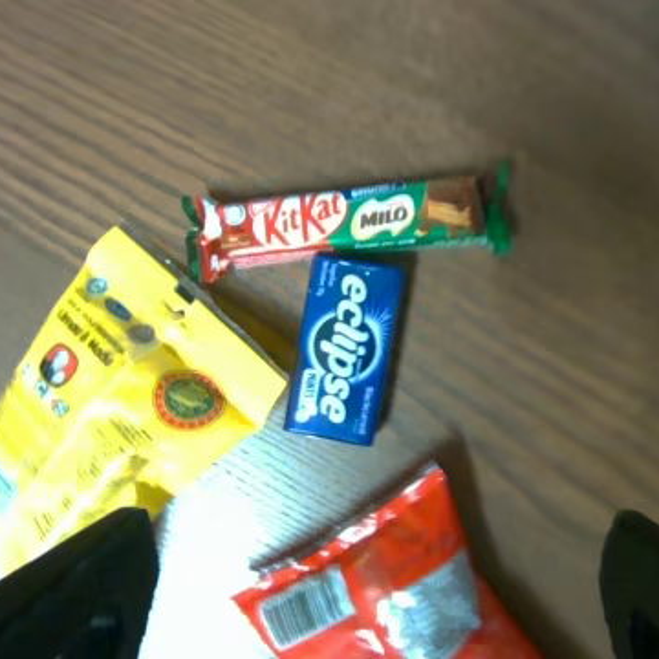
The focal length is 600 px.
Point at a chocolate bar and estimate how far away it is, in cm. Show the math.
Position in the image: (416, 213)
Edge pixels: (188, 240), (501, 209)
Span in pixels = √((501 − 188)² + (240 − 209)²) = 315 px
Real span ≈ 13.7 cm
Distance = focal length × real span / span in pixels = 600 × 13.7 / 315 = 26.1 cm
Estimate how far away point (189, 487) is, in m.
0.28
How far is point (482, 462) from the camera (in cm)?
27.2
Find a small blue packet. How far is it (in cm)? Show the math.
Position in the image: (356, 286)
Edge pixels: (329, 437), (360, 262)
Span in pixels = √((360 − 329)² + (437 − 262)²) = 178 px
Real span ≈ 7.5 cm
Distance = focal length × real span / span in pixels = 600 × 7.5 / 178 = 25.3 cm
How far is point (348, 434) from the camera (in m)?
0.25
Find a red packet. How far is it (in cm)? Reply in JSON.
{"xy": [383, 595], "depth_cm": 23.7}
